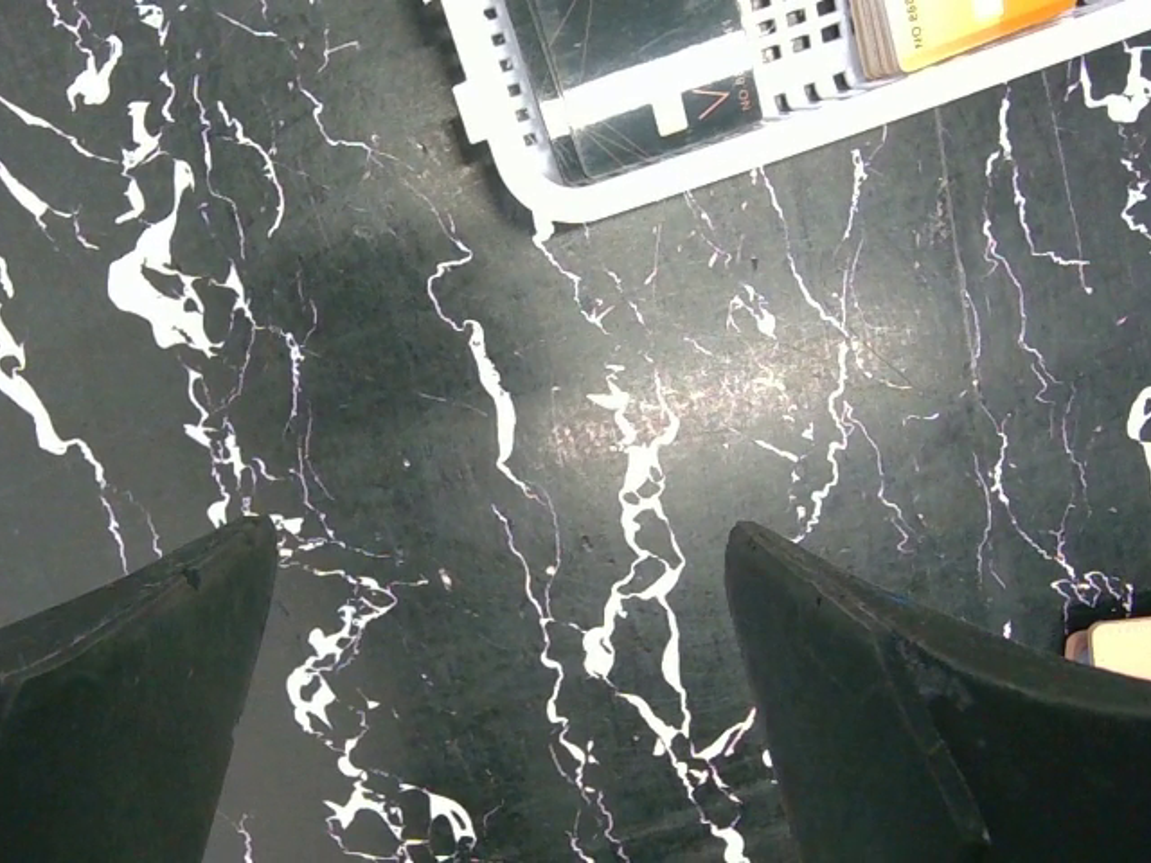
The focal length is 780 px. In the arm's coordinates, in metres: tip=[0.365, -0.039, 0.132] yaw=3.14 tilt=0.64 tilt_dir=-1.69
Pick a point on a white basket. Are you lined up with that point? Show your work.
White basket: pixel (695, 166)
Spot straight below the gripper: (470, 409)
Gap right in the image ≈ 0.058 m
Gap up in the image ≈ 0.073 m
Image right, in the arm's axes = (cos(yaw), sin(yaw)) = (cos(3.14), sin(3.14)) = (-1.000, 0.002)
Image up, in the arm's axes = (-sin(yaw), cos(yaw)) = (-0.002, -1.000)
Move = gap right × image right + gap up × image up = 0.058 × (-1.000, 0.002) + 0.073 × (-0.002, -1.000) = (-0.058, -0.073) m
Target = tip + move = (0.365, -0.039) + (-0.058, -0.073) = (0.307, -0.112) m
Length of the move = √((-0.058)² + (-0.073)²) = 0.093 m
Lined up (within 0.02 m)? 0.093 ≥ 0.02, so no
